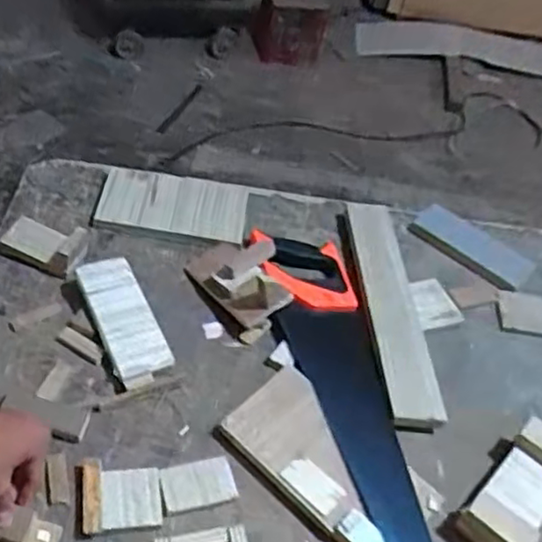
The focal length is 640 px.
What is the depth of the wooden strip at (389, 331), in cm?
83.7
